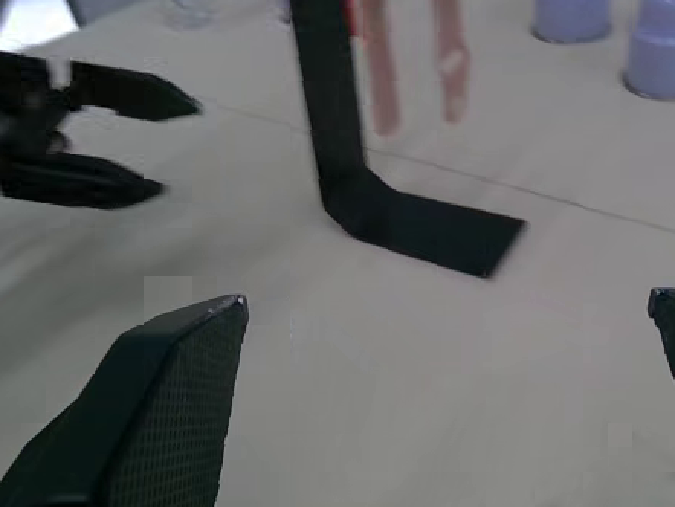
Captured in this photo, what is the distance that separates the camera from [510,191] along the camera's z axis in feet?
1.264

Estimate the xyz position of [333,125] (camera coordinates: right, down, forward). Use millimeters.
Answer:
(-2, -78, 369)

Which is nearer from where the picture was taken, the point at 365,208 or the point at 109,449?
the point at 109,449

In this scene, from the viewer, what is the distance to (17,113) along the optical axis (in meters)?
0.312

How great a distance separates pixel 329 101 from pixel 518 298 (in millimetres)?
159

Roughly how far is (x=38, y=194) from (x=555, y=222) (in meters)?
0.285

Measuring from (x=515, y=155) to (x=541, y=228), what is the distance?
3.36 inches

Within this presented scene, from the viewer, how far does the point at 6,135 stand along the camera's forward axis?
30.3cm

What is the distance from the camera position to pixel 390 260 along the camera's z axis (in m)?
0.353

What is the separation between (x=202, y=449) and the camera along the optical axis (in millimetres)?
80

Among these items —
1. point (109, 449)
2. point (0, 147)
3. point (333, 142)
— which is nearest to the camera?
point (109, 449)

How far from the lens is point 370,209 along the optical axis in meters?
0.386

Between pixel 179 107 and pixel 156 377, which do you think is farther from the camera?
pixel 179 107

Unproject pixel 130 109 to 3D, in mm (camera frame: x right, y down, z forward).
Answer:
(-122, -85, 362)

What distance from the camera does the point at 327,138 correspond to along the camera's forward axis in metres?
0.371

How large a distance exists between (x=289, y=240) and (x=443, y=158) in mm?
131

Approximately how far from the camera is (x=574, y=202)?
36.5 centimetres

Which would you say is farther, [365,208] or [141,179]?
[365,208]

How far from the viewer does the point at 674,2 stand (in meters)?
0.412

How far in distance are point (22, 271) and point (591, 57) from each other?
49.0 centimetres

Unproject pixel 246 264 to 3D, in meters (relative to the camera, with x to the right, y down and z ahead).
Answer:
(-0.056, 0.007, 0.372)

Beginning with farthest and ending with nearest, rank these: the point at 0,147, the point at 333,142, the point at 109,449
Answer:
1. the point at 333,142
2. the point at 0,147
3. the point at 109,449

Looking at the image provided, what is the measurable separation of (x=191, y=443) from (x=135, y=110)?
32.2 centimetres
